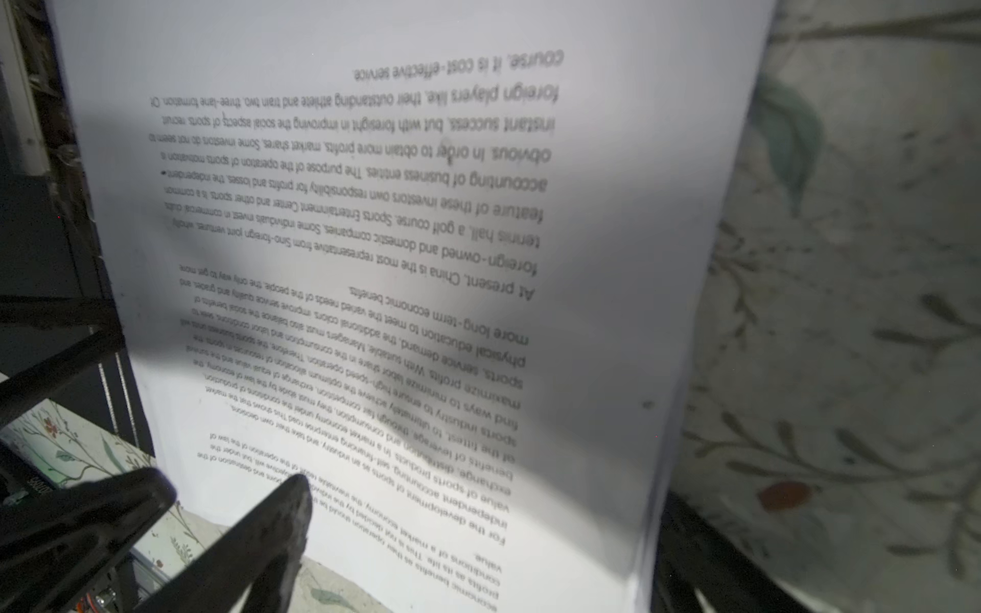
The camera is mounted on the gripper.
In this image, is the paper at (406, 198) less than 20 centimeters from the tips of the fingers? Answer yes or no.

yes

